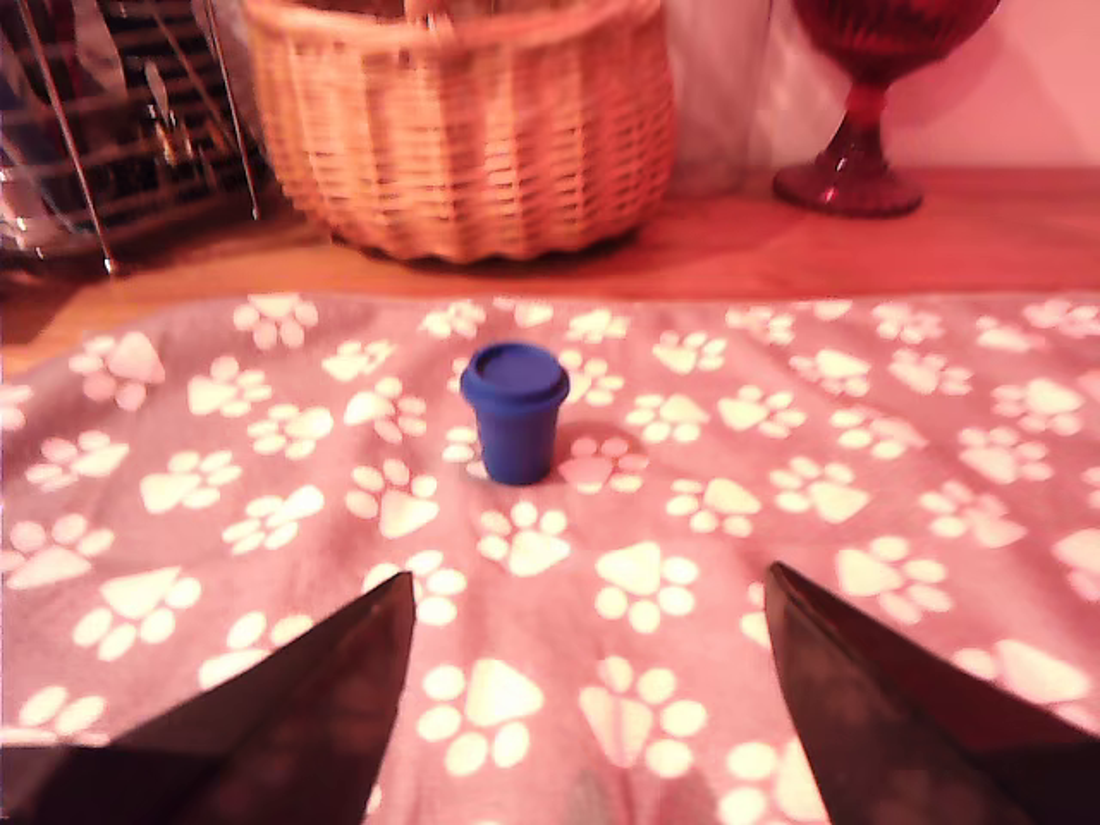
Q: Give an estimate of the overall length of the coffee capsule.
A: It measures roughly 4.9 cm.
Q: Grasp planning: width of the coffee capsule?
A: Close to 3.0 cm.
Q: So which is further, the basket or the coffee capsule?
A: The basket, by depth.
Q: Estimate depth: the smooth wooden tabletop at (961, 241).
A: Maybe 44.5 cm.
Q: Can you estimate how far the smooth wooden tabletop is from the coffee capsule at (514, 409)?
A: Close to 33.1 cm.
